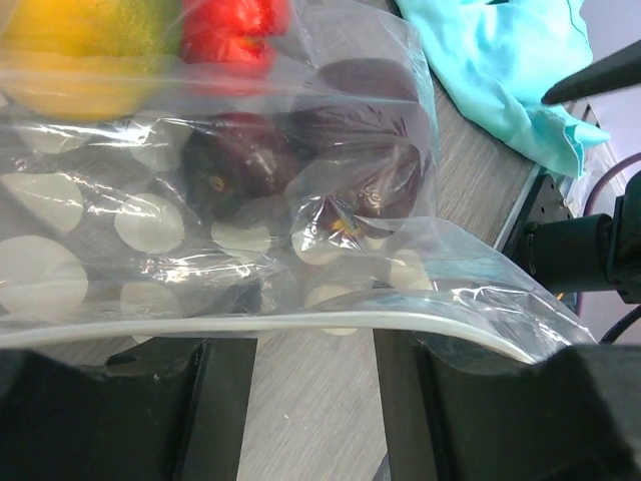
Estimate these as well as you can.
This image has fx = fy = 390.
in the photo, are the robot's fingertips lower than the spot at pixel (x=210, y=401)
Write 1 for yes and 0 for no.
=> 0.
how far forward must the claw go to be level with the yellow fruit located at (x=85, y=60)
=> Along the gripper's pointing direction, the yellow fruit located at (x=85, y=60) lies ahead of the fingertips by 7.5cm.
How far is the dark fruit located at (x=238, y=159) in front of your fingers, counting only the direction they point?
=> Along the tool axis, the dark fruit located at (x=238, y=159) sits beyond the tool tip by 5.6cm.
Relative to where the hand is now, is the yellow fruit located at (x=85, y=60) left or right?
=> In the photo, the yellow fruit located at (x=85, y=60) is found to the left of the gripper.
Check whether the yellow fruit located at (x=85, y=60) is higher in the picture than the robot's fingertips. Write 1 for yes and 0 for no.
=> 1.
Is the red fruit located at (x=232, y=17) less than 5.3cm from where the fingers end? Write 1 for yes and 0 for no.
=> 0
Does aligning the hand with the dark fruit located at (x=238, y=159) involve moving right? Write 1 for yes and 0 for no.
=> 0
